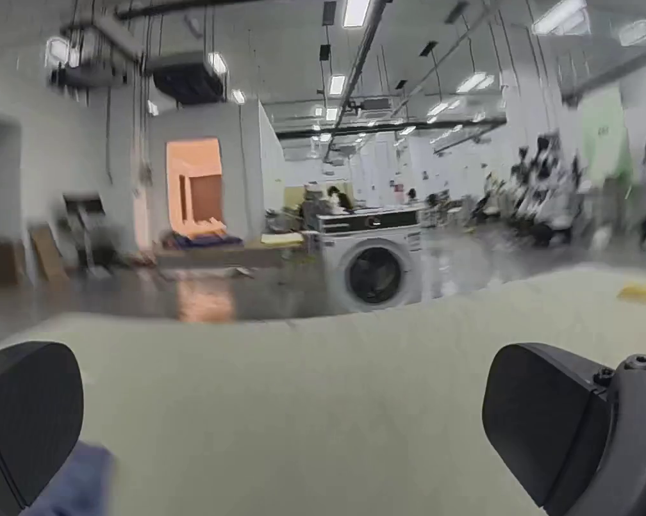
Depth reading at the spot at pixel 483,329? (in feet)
2.9ft
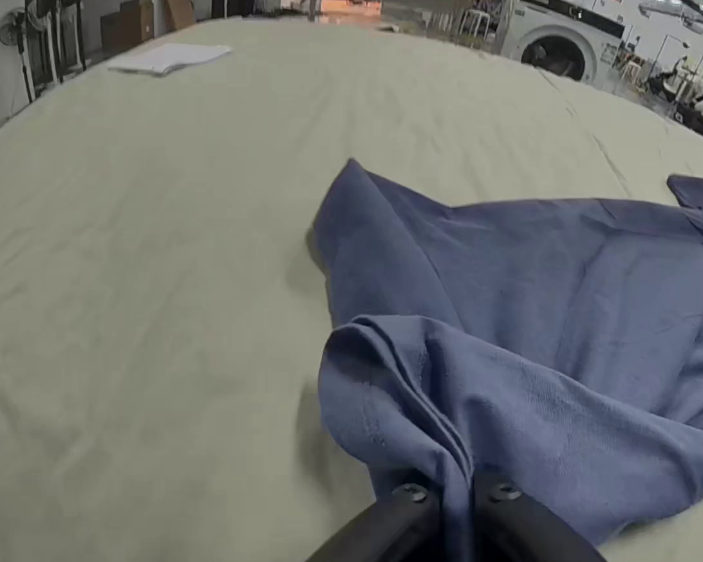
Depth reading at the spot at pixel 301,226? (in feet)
0.8ft
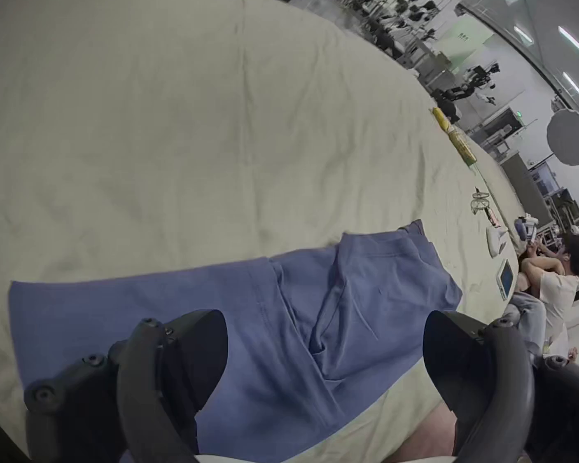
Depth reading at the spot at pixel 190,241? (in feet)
0.6ft
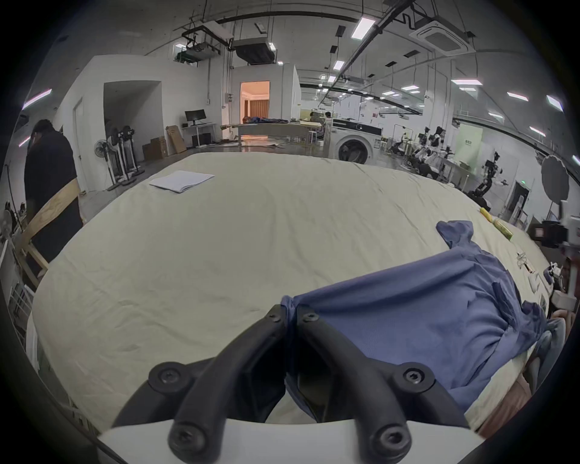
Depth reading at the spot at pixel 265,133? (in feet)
5.1ft
